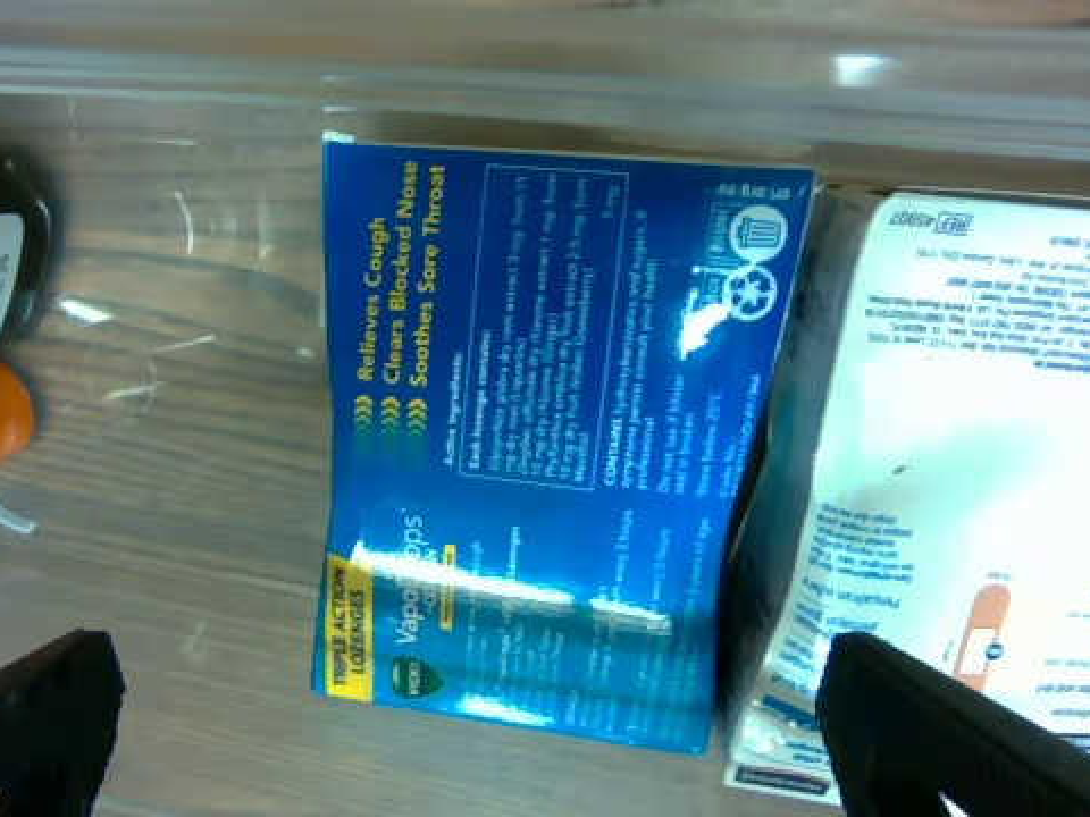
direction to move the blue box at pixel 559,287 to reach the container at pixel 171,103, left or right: left
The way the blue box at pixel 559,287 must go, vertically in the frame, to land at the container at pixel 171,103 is up.
